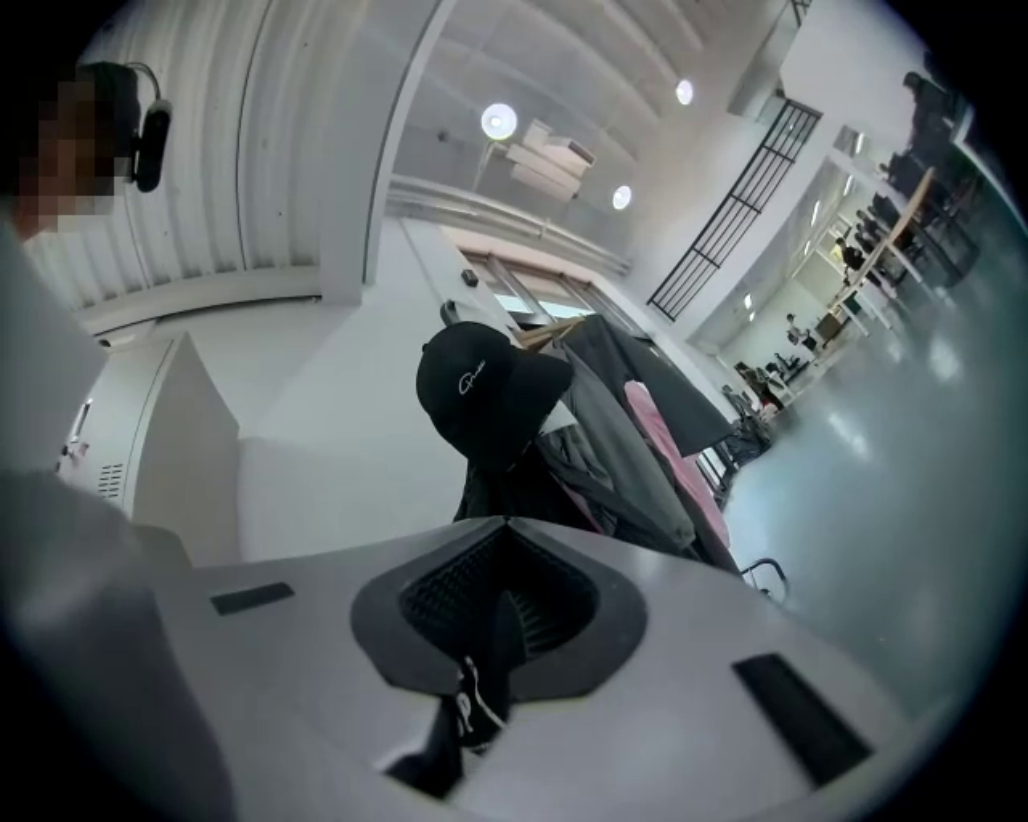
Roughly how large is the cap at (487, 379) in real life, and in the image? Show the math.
Actual span ~ 15.1 cm
Endpoints: (446, 440), (512, 344)
Span in pixels = sqrt((512 - 446)**2 + (440 - 344)**2) = 116 px
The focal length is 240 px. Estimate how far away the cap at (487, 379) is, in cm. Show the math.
Depth = focal length * actual span / span in pixels = 240 * 15.1 / 116 = 31.2 cm
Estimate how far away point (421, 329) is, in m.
1.326
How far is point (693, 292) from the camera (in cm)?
433.1
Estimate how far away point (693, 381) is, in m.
3.696
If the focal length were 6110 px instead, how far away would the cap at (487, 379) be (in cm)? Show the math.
Depth = focal length * actual span / span in pixels = 6110 * 15.1 / 116 = 795.4 cm
